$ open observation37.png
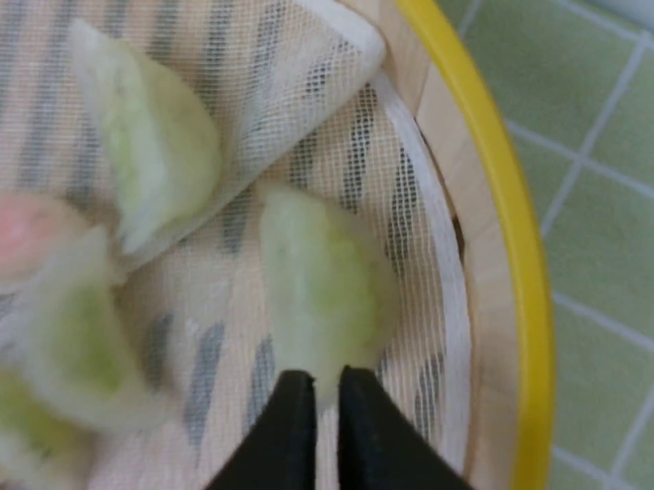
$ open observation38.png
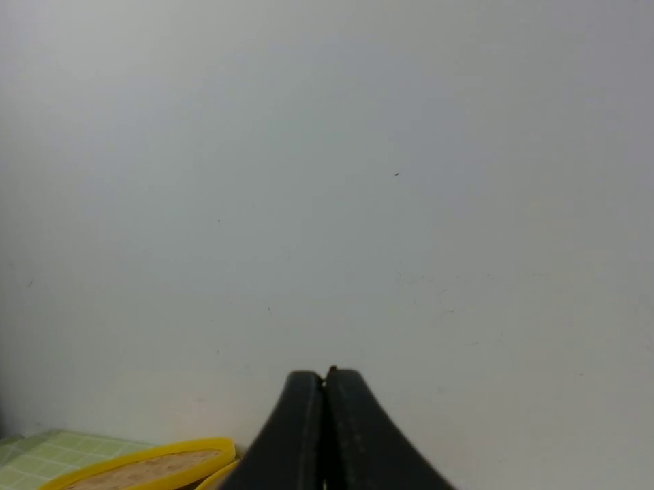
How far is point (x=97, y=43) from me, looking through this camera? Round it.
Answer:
I'd say 85 centimetres.
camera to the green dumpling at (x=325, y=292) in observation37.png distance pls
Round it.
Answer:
Looks like 13 centimetres.
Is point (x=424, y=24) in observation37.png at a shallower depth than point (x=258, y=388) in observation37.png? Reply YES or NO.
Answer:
YES.
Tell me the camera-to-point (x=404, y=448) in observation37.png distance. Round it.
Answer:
Around 9 centimetres.
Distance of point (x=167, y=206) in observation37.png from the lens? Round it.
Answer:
Maybe 13 centimetres.
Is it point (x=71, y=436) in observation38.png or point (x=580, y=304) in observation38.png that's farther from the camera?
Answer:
I think point (x=71, y=436) in observation38.png.
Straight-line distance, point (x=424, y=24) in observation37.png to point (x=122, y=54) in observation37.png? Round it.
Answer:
Roughly 7 centimetres.
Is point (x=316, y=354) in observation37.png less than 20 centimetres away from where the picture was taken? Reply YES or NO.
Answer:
YES.
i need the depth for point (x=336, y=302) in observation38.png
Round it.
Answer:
Depth: 77 centimetres.
